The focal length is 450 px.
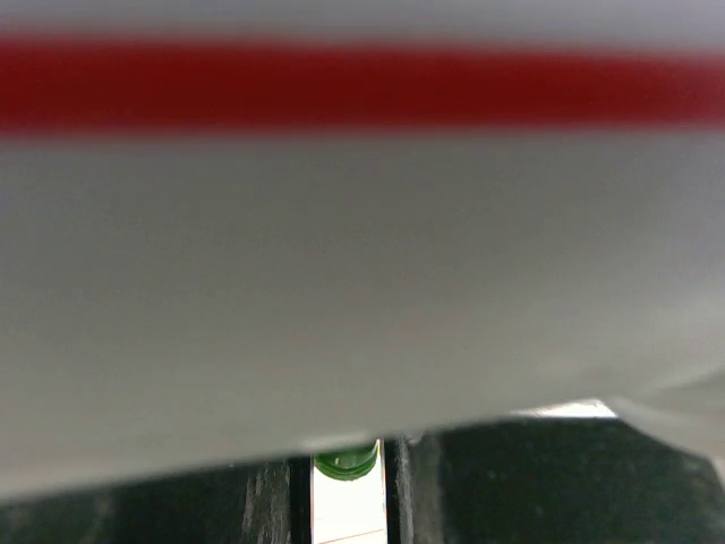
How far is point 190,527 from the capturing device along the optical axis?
50 mm

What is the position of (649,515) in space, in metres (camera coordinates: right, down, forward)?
(0.020, 0.017, 0.030)

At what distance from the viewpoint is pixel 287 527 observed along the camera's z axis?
8.5 centimetres

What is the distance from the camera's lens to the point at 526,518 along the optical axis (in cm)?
3.0

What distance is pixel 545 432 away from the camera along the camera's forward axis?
0.03 m

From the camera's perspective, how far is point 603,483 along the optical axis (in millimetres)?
32

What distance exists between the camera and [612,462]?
0.107 ft

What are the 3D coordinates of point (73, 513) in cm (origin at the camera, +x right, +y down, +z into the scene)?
(-2.0, 1.7, 3.0)

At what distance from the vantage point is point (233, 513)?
6.1cm

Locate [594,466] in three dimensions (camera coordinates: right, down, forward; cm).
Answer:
(1.7, 1.4, 3.2)

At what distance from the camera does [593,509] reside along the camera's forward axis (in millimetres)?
30

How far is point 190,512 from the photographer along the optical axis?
0.05 m
